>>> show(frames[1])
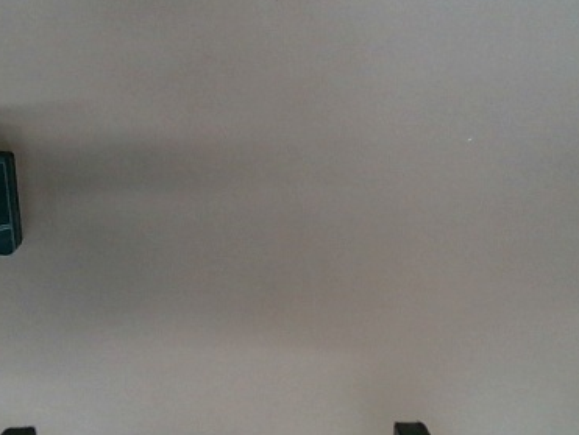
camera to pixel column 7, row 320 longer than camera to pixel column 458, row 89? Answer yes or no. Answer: yes
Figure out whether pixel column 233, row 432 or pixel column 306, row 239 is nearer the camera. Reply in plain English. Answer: I'd say pixel column 306, row 239.
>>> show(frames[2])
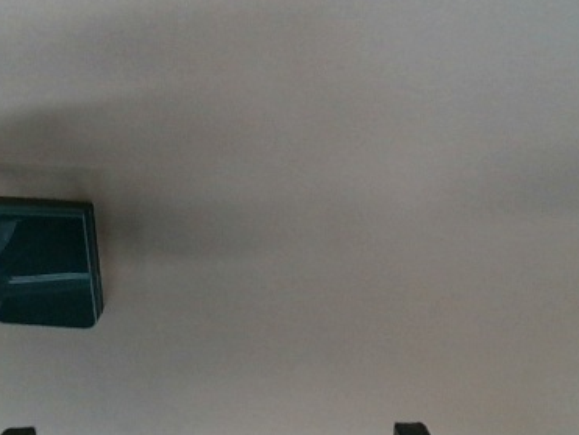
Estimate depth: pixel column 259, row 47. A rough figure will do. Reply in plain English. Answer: Its depth is about 32 cm.
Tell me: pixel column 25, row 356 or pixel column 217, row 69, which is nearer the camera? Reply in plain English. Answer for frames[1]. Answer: Closer: pixel column 217, row 69
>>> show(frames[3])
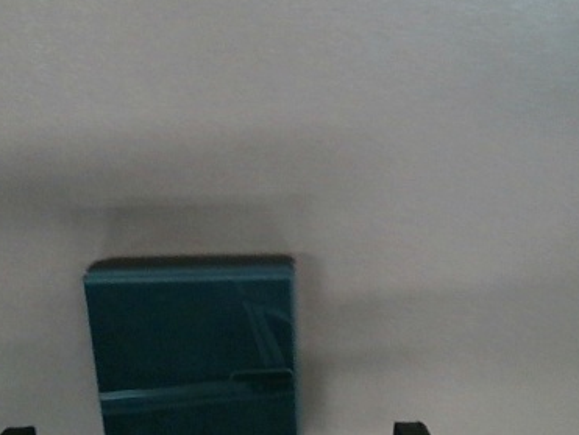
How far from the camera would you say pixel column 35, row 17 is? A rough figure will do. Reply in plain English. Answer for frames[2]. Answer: About 32 cm.
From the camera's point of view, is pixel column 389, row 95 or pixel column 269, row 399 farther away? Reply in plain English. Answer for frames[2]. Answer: Pixel column 269, row 399 is further.
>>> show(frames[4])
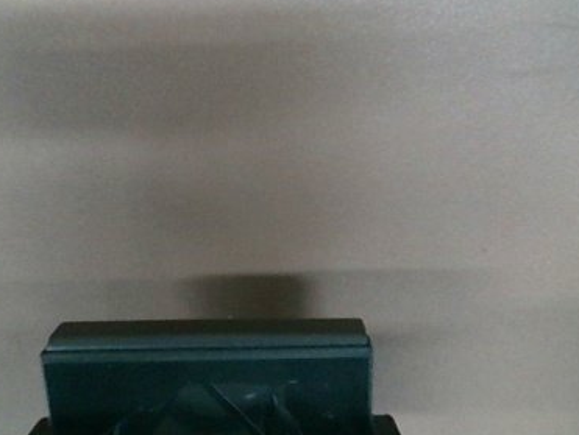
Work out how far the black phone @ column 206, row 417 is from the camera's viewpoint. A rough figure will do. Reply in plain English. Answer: That's 13 cm.
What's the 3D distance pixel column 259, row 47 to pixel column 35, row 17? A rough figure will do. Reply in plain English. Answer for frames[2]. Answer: About 12 cm, straight-line.
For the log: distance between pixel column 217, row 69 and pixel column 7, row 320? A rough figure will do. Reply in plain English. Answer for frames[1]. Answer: roughly 29 cm
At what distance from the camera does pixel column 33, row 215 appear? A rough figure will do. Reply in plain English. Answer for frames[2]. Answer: Its depth is about 35 cm.
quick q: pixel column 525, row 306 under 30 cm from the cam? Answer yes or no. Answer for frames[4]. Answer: yes
